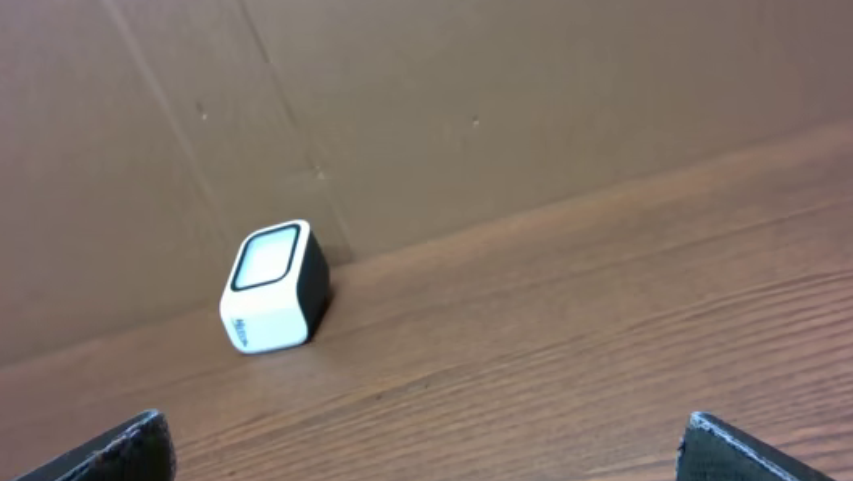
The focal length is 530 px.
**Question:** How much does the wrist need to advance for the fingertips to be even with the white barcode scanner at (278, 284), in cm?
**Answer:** 38.0cm.

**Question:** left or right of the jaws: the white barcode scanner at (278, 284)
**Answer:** Left.

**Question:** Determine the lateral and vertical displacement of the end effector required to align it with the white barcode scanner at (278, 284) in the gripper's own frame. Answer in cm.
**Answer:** Left: 14.4cm, then down: 17.5cm.

